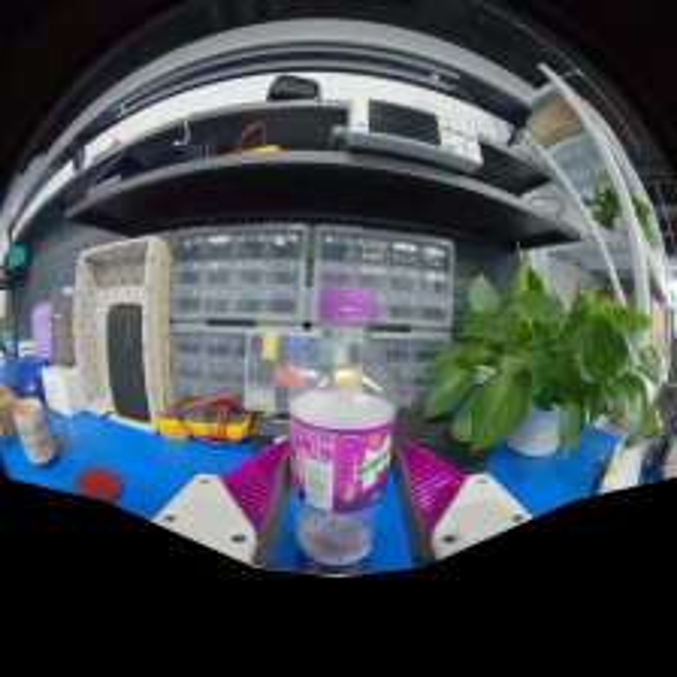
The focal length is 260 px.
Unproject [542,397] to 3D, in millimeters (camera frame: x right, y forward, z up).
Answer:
(295, 291, -87)

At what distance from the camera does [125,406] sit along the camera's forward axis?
14.30 inches

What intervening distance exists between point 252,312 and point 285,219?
0.273 m

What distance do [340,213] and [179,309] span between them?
0.398 m

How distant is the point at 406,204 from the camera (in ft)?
1.501

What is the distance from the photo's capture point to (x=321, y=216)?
56.9 centimetres

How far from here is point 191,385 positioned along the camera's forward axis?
460 mm

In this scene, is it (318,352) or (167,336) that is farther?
(167,336)

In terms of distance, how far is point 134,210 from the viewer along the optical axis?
393 millimetres

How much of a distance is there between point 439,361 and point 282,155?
39.1 cm

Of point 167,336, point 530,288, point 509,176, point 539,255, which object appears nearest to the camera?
point 530,288

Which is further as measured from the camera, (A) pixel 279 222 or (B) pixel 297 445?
(A) pixel 279 222

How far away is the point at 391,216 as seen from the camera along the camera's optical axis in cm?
54.5

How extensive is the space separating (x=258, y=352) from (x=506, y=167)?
75.8cm

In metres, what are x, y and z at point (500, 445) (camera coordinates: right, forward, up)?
(0.298, 0.393, -0.200)

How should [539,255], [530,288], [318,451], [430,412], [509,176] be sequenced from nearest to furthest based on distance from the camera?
[318,451]
[430,412]
[530,288]
[509,176]
[539,255]

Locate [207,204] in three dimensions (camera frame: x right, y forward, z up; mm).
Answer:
(-279, 455, 282)

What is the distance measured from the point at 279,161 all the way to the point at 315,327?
28.3 cm

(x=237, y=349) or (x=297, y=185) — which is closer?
(x=297, y=185)

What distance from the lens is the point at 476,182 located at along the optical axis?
0.330 m

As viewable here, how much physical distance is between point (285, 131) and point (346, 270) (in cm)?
39.8

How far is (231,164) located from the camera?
296 millimetres

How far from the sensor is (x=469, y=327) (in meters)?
0.324
